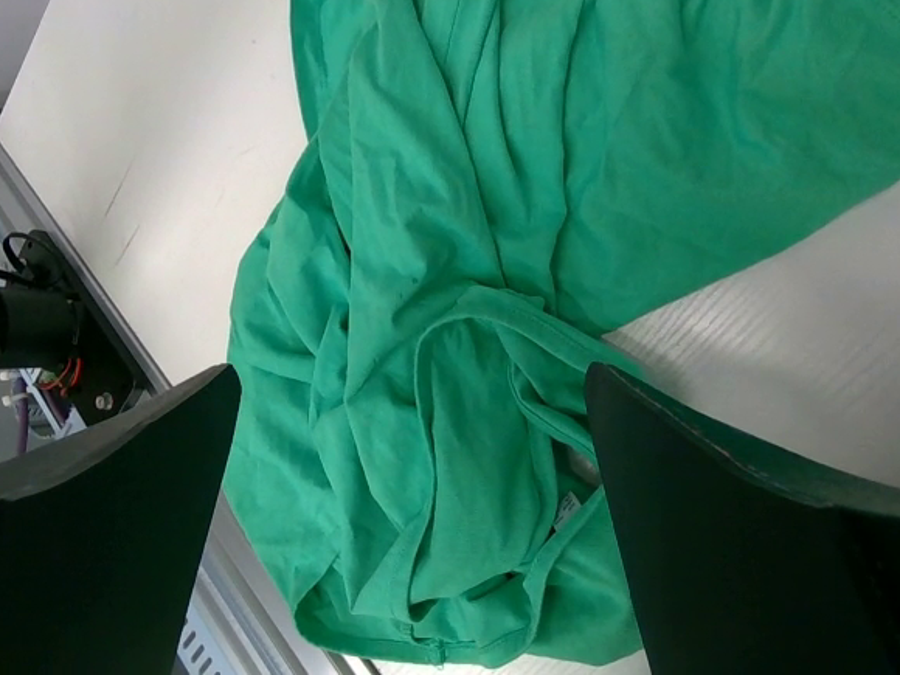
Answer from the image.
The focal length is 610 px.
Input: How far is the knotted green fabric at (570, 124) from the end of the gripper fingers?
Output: It's 17.6 cm.
